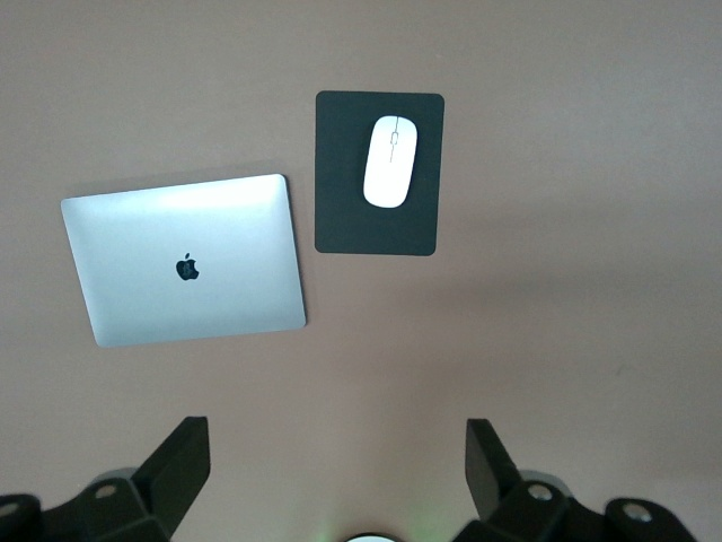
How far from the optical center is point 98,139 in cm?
56.8

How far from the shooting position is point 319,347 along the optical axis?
24.81 inches

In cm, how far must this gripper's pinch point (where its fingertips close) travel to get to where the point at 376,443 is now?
53.6

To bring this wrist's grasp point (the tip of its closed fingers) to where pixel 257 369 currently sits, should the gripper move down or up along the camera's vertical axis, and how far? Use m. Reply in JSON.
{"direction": "down", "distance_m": 0.075}

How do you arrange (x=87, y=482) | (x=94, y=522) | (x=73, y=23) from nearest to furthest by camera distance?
(x=94, y=522) → (x=73, y=23) → (x=87, y=482)

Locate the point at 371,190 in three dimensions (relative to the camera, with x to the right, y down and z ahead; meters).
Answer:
(0.009, -0.110, 0.566)

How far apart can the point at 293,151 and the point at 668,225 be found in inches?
20.31

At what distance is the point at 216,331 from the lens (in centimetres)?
62.0

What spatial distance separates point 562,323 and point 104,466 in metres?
0.725

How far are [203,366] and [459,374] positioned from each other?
374mm

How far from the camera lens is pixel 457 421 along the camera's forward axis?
2.151 ft

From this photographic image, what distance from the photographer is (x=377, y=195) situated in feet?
1.866

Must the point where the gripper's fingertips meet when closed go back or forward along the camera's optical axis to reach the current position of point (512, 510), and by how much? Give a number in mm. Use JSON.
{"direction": "back", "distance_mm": 66}

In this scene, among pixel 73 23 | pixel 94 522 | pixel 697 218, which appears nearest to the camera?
pixel 94 522

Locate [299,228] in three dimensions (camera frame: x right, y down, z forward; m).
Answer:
(-0.088, -0.064, 0.593)

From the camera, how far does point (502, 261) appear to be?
1.975 feet

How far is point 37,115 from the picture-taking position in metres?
0.561

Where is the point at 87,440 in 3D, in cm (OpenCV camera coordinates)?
(-42.5, 25.3, 66.4)

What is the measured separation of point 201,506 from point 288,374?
0.271 metres

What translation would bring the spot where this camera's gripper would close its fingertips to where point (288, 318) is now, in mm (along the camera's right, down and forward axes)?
(-97, -2, 451)

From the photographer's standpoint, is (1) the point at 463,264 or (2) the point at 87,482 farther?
(2) the point at 87,482

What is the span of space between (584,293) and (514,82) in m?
0.300

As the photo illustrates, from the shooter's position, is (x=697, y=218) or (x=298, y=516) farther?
(x=298, y=516)

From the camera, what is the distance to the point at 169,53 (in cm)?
54.5

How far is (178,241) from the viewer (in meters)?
0.589

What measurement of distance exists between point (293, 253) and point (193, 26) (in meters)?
0.308

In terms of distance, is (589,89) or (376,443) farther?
(376,443)
